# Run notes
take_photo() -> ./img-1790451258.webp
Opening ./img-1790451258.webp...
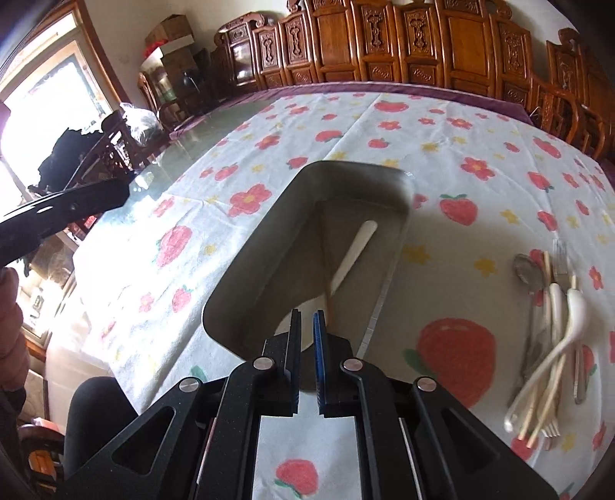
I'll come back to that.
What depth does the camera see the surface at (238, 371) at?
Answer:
7.4cm.
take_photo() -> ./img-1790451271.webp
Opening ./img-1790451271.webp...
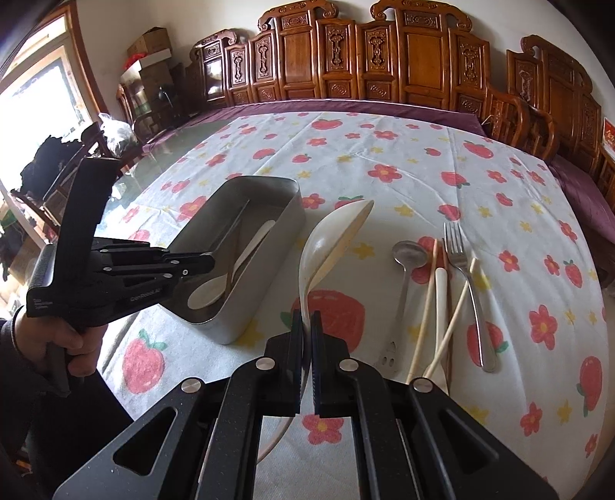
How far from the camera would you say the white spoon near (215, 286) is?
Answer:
25.4cm.
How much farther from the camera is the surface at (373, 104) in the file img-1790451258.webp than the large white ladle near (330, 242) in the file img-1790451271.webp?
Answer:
34.1cm.
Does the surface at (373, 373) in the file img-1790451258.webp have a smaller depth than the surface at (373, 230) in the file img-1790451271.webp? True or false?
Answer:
True.
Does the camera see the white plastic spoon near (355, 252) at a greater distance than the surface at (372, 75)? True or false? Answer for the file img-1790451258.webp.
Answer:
False.
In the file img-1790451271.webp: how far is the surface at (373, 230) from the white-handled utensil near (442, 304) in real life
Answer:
12.6cm.
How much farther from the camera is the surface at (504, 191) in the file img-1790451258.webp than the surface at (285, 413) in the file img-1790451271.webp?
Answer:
15.8cm.
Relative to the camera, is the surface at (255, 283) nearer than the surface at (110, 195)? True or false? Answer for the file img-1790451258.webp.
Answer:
False.
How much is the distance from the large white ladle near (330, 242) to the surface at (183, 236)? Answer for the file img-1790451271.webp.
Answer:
22.6cm.
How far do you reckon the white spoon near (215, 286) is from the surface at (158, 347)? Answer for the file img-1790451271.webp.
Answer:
10.8cm.
